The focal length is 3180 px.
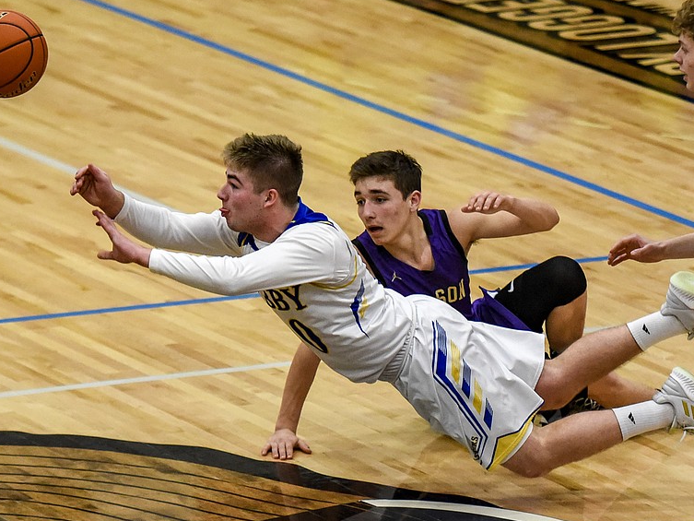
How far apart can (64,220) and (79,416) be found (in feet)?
14.0

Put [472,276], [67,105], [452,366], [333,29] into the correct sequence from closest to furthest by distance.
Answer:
[452,366] < [472,276] < [67,105] < [333,29]

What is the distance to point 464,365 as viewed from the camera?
36.4ft

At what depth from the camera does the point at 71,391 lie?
42.2 feet

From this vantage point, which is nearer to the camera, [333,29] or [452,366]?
[452,366]

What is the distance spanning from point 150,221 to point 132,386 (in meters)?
2.09

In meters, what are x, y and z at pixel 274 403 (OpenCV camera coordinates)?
(-0.30, 0.58, 12.93)

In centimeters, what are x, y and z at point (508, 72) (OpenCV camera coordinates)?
(115, -134, 2270)

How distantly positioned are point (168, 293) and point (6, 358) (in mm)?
1826

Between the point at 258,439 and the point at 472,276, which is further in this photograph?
the point at 472,276

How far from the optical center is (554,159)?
19.5 metres

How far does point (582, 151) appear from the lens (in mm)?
19941

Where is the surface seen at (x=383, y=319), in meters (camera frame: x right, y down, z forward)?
(0.13, 0.20, 10.96)

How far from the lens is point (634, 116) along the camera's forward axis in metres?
21.3

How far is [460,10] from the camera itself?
25385 millimetres

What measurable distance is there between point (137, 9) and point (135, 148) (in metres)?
5.65

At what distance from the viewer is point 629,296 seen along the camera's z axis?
15.5 meters

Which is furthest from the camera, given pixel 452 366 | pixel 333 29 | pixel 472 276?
pixel 333 29

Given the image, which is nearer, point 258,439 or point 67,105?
point 258,439

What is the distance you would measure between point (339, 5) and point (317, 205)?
8013 mm

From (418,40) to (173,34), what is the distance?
189 cm

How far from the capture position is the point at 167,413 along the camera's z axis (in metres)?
12.6

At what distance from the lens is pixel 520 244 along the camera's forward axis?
16810 millimetres
